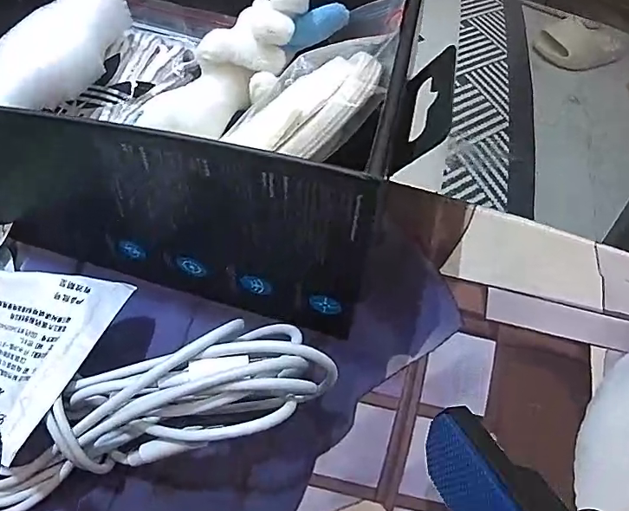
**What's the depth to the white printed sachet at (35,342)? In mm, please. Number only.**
138

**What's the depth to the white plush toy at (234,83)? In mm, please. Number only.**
187

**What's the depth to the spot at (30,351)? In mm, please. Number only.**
136

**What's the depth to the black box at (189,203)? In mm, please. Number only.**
136

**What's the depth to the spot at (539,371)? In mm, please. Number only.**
166

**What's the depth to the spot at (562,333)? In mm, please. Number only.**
175

